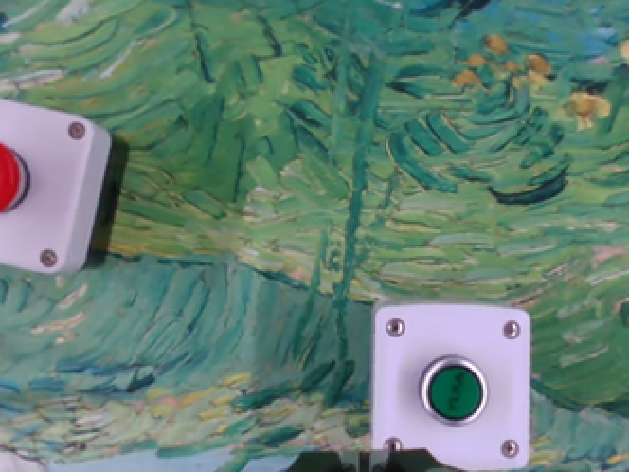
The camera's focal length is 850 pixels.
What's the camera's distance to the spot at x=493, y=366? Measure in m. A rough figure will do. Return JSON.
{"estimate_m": 0.38}
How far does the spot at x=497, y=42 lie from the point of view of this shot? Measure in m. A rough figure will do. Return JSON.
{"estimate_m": 0.45}
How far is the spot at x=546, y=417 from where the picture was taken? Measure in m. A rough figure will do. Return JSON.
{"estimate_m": 0.45}
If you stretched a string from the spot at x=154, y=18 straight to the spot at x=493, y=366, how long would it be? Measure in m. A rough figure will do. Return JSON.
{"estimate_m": 0.25}
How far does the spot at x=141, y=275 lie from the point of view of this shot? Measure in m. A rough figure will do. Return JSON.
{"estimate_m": 0.46}
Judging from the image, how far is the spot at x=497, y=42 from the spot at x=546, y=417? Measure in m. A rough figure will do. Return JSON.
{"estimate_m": 0.20}
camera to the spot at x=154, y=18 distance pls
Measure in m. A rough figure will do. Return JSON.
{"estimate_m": 0.46}
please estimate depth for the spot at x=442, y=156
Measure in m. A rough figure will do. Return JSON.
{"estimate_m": 0.45}
